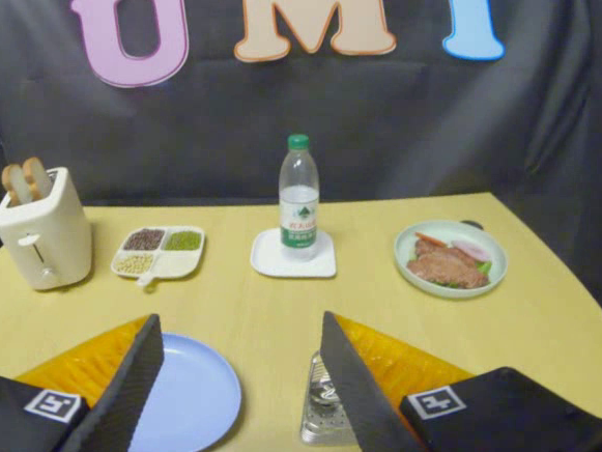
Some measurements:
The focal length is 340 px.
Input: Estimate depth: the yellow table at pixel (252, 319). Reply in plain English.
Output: Depth: 45.2 centimeters.
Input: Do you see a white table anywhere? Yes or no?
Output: no
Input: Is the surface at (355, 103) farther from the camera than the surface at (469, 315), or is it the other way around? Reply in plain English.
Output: the surface at (355, 103)
